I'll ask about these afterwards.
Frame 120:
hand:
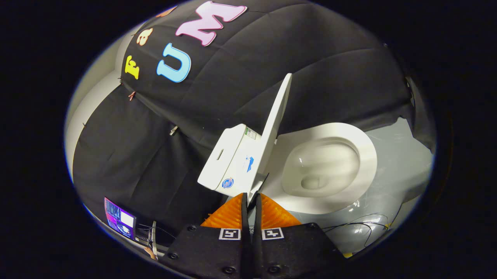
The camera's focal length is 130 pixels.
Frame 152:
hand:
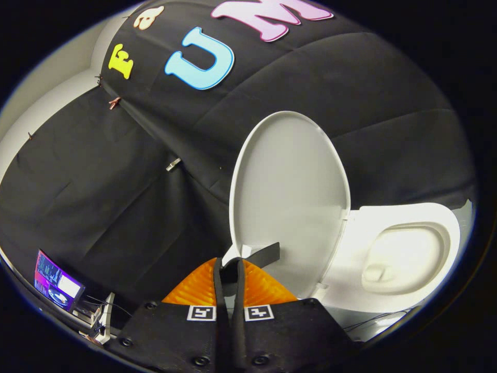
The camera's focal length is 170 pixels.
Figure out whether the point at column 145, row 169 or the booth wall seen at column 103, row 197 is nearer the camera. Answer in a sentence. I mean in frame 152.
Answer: Depth-wise, of the booth wall seen at column 103, row 197 and the point at column 145, row 169, the nearer is the booth wall seen at column 103, row 197.
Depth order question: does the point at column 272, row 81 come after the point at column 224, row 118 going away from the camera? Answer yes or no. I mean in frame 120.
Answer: no
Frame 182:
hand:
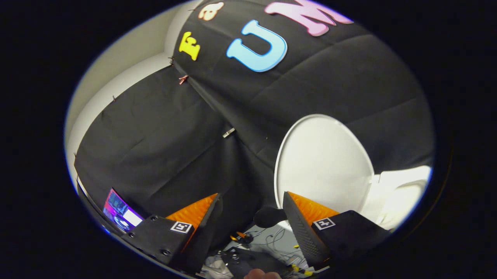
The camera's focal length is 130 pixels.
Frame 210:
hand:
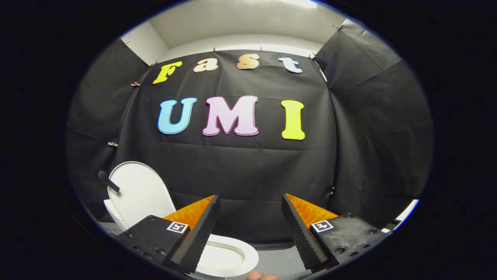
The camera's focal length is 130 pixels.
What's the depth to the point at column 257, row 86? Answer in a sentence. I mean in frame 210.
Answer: The distance between the camera and the point at column 257, row 86 comes out to 0.864 m.
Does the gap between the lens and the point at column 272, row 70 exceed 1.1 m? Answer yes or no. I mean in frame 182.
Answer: no
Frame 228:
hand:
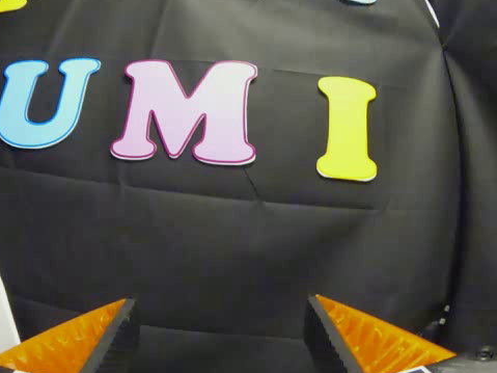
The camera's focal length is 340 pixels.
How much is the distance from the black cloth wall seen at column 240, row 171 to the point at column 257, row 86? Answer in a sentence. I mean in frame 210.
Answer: The Euclidean distance from the black cloth wall seen at column 240, row 171 to the point at column 257, row 86 measures 0.697 m.
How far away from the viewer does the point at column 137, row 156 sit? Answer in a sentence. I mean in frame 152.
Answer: Relative to the camera, the point at column 137, row 156 sits at a depth of 0.891 m.
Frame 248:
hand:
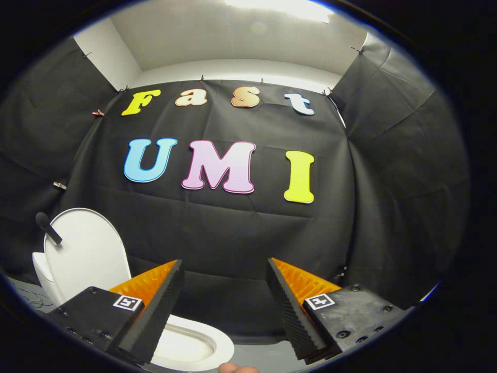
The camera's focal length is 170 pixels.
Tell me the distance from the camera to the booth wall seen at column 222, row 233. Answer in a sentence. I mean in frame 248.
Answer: The booth wall seen at column 222, row 233 is at a depth of 0.729 m.
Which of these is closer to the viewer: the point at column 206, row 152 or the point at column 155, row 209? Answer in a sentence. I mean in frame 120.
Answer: Between the point at column 155, row 209 and the point at column 206, row 152, the nearer to the camera turns out to be the point at column 155, row 209.
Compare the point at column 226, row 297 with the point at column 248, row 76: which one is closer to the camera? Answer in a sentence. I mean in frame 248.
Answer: Comparing the point at column 226, row 297 with the point at column 248, row 76, the nearer to the camera is the point at column 226, row 297.
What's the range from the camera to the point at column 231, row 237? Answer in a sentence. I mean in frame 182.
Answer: Looking through the camera, the point at column 231, row 237 is about 0.874 m away.
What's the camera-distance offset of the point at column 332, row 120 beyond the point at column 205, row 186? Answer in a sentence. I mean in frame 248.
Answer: The depth gap between the point at column 205, row 186 and the farther point at column 332, row 120 is 0.263 m.
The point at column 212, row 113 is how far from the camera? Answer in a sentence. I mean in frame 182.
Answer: The depth of the point at column 212, row 113 is 1.020 m.
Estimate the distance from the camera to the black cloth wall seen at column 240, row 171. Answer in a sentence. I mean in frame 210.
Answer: The z-distance from the camera to the black cloth wall seen at column 240, row 171 is 0.732 m.
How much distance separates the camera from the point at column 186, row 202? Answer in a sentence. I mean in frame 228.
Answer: The distance from the camera to the point at column 186, row 202 is 0.773 m.
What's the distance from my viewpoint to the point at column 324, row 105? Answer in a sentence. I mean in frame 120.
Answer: The range from the camera to the point at column 324, row 105 is 0.557 m.
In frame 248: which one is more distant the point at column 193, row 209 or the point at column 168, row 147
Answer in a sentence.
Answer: Of the point at column 193, row 209 and the point at column 168, row 147, the one farther from the camera is the point at column 168, row 147.
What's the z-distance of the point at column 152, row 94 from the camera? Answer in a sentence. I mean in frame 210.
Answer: The point at column 152, row 94 has a depth from the camera of 0.845 m.
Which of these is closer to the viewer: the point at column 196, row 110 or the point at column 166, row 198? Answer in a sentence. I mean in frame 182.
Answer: Of the point at column 196, row 110 and the point at column 166, row 198, the one in front from the camera's view is the point at column 166, row 198.
